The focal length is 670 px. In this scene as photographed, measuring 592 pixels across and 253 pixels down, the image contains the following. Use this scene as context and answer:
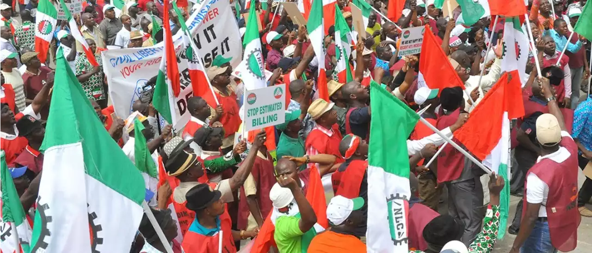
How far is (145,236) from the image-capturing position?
191 inches

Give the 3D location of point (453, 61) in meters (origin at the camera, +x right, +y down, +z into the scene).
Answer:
(2.20, -0.91, 9.39)

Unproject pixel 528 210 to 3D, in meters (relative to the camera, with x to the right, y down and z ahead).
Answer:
(1.98, 0.71, 5.72)

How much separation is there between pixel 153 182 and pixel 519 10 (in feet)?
16.2

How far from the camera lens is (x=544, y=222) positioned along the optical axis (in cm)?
588

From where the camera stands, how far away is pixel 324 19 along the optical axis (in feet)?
36.6

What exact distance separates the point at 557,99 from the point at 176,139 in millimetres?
5859

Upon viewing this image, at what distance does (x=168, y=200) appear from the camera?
224 inches

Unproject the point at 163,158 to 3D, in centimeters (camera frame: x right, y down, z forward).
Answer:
(-128, 31, 646)

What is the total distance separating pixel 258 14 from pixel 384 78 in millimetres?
4973

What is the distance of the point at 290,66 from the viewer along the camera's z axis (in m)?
10.6

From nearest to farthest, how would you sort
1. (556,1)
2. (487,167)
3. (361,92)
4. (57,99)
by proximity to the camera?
1. (57,99)
2. (487,167)
3. (361,92)
4. (556,1)

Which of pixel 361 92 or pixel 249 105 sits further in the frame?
pixel 361 92

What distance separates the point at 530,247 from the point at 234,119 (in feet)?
12.6

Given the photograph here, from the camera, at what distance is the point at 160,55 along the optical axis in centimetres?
918

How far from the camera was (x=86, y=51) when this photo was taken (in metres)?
10.8

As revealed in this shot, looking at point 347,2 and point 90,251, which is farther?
point 347,2

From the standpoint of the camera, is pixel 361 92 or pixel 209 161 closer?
pixel 209 161

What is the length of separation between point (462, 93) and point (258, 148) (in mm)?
2409

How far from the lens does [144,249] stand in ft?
14.8

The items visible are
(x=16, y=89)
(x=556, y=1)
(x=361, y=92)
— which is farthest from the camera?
(x=556, y=1)

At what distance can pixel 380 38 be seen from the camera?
14430 mm

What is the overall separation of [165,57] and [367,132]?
248cm
